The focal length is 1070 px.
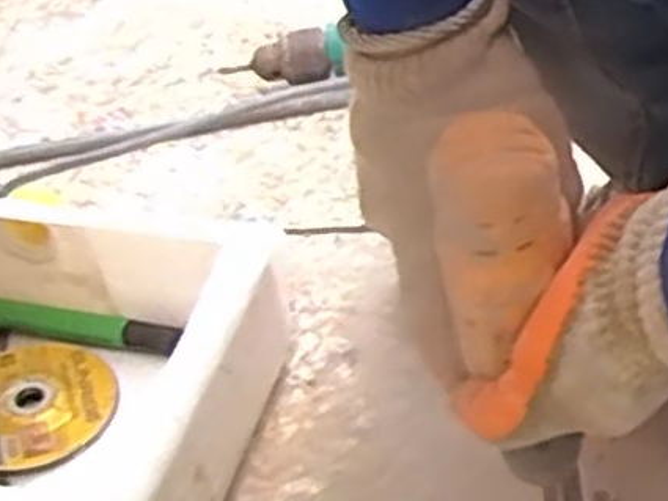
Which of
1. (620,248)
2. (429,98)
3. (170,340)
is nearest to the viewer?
(620,248)

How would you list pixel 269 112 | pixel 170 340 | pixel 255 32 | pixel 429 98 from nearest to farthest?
pixel 429 98 < pixel 170 340 < pixel 269 112 < pixel 255 32

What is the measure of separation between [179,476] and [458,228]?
20.2 centimetres

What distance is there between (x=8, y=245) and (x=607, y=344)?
45.1 cm

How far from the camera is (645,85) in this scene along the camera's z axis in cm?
48.3

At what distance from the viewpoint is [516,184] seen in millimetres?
364

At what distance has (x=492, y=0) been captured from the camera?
418 mm

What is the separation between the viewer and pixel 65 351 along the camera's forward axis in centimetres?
65.8

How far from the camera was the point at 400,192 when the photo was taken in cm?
43.2

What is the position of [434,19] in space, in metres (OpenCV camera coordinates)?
(0.038, -0.086, 0.405)

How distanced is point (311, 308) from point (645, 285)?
0.349 meters

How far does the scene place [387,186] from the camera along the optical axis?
0.435 metres

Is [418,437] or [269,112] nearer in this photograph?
[418,437]

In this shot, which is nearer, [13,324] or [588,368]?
[588,368]

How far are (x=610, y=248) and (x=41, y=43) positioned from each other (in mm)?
690

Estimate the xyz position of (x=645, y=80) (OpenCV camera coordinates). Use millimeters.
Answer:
(143, -78, 482)

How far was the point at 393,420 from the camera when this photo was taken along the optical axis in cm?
60.0

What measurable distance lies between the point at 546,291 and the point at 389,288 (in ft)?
0.983

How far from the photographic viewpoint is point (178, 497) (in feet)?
1.653

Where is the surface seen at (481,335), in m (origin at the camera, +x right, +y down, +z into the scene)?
(0.057, 0.033, 0.408)

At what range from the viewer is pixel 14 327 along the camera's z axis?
0.683 m

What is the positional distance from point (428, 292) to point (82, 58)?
0.575 metres

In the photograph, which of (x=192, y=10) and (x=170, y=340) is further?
(x=192, y=10)
